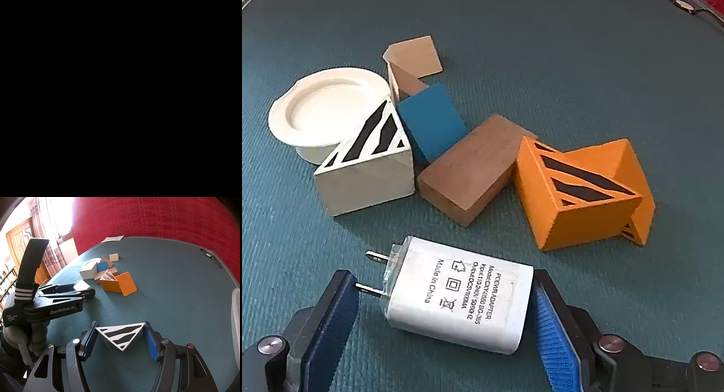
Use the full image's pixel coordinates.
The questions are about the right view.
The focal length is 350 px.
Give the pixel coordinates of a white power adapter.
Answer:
(455, 299)

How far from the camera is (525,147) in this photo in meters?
0.144

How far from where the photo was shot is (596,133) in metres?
0.199

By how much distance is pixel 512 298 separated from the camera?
10.4 centimetres

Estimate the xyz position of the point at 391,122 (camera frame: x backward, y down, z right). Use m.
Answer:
(-0.144, -0.032, -0.039)

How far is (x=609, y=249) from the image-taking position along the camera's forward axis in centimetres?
15.0

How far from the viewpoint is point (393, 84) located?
171mm

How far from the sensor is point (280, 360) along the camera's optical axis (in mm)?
66

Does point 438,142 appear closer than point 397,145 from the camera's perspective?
No

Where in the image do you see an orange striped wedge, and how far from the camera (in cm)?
(583,192), 13.0 cm

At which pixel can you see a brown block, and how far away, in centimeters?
[470,170], 15.2 centimeters

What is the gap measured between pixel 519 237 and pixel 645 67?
0.687 feet

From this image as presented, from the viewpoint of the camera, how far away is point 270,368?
6.2cm

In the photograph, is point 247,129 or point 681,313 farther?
point 247,129

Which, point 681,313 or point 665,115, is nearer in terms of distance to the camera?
point 681,313

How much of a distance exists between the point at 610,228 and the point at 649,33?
0.280 metres

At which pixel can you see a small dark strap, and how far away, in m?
(690,6), 0.405 m

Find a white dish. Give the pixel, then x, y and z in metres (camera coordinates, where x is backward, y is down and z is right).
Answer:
[324,111], at (-0.163, -0.044, -0.082)

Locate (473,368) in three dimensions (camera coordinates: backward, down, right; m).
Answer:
(-0.114, 0.061, -0.002)

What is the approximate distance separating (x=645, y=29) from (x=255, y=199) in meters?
0.385

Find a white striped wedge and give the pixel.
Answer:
(368, 163)

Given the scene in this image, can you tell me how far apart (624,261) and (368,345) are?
113mm

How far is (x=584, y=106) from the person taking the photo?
21.4cm
